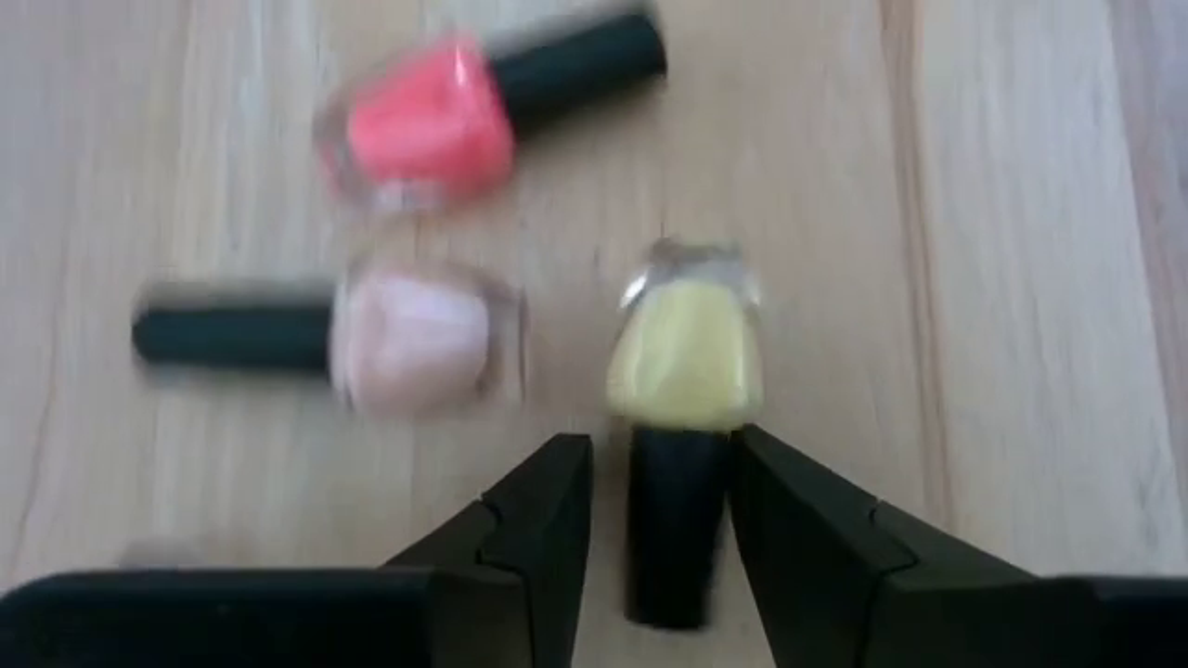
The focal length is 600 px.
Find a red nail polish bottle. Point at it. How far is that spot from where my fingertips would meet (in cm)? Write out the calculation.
Where the fingertips would meet: pixel (654, 444), depth ≈ 11.0 cm
Red nail polish bottle: pixel (422, 128), depth ≈ 9.1 cm
Ahead = object depth - fingertip depth = 9.1 - 11.0 = -1.9 cm
Right of the fingertips ≈ -3.7 cm
Down from the fingertips ≈ -5.1 cm
Distance = √(ahead² + right² + down²) = √((-1.9)² + (-3.7)² + (-5.1)²) = 6.6 cm
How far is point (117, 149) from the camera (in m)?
0.10
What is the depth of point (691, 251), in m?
0.10
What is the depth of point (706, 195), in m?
0.10
